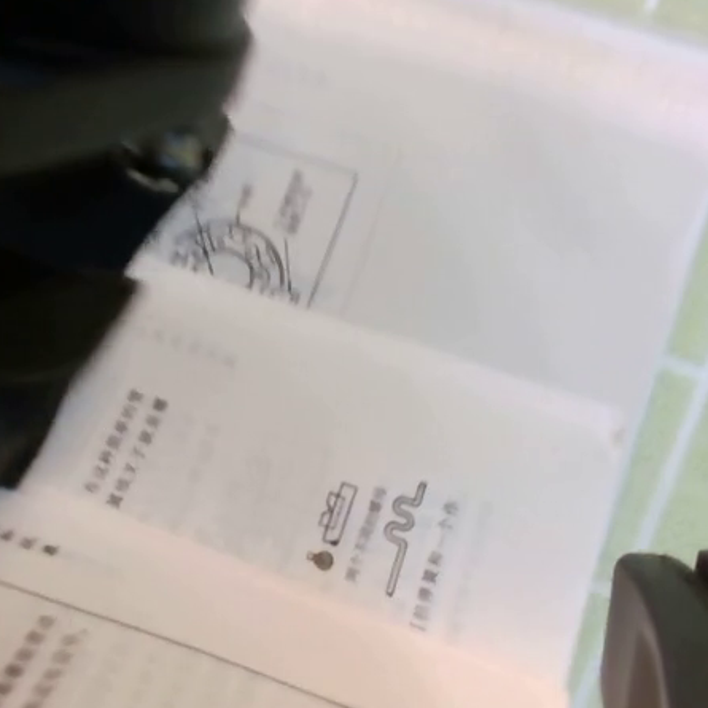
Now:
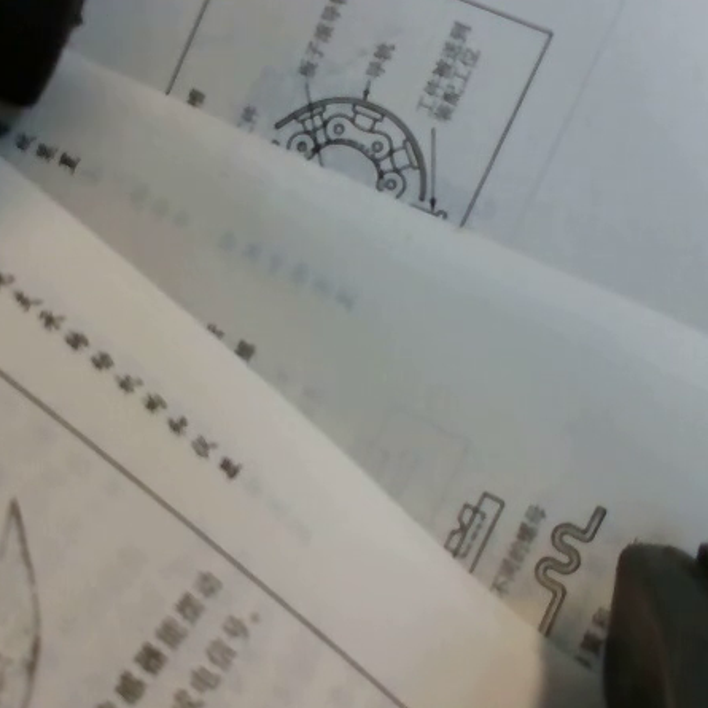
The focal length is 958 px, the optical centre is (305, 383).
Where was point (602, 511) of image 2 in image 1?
[423, 484]
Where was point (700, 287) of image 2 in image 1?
[467, 332]
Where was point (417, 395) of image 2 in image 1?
[290, 419]
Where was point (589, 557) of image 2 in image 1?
[420, 517]
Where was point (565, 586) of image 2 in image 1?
[406, 539]
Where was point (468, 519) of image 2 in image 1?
[333, 502]
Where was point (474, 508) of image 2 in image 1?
[337, 494]
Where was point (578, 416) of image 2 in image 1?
[397, 423]
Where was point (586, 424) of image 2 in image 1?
[403, 428]
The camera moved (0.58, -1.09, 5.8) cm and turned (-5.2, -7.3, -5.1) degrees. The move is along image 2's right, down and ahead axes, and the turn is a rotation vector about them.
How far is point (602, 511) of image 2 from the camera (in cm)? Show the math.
In image 1: (423, 484)
Lens distortion: small
Corrected for the turn = (423, 484) rotated by (5.2, 7.3, 5.1) degrees = (543, 414)
Parallax in y = 414 - 511 = -97 px
Pixels from centre = 414 - 383 = 31 px
Depth = (focal length * move down - pixels from centre * move ahead) / parallax = (958 * (-1.09) - 31 * 5.8) / (-97) = (-1044.22 - 179.8) / (-97) = -1224.02 / (-97) = 12.6 cm
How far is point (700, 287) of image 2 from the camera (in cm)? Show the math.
In image 1: (467, 332)
Lens distortion: small
Corrected for the turn = (467, 332) rotated by (5.2, 7.3, 5.1) degrees = (606, 262)
Parallax in x = 606 - 700 = -94 px
Pixels from centre = 606 - 305 = 301 px
Depth = (focal length * move right - pixels from centre * move ahead) / parallax = (958 * 0.58 - 301 * 5.8) / (-94) = (555.64 - 1745.8) / (-94) = -1190.16 / (-94) = 12.7 cm
